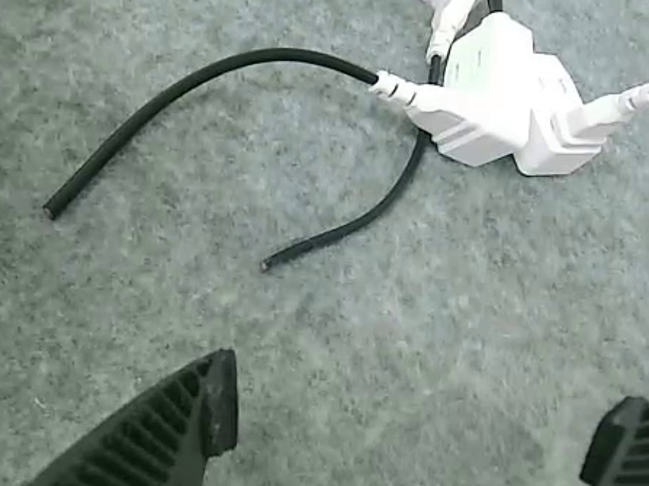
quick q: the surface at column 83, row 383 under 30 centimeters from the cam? yes
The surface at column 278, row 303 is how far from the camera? It's roughly 17.9 centimeters from the lens.
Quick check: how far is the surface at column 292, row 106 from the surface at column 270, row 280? I'd say 6.3 centimeters.
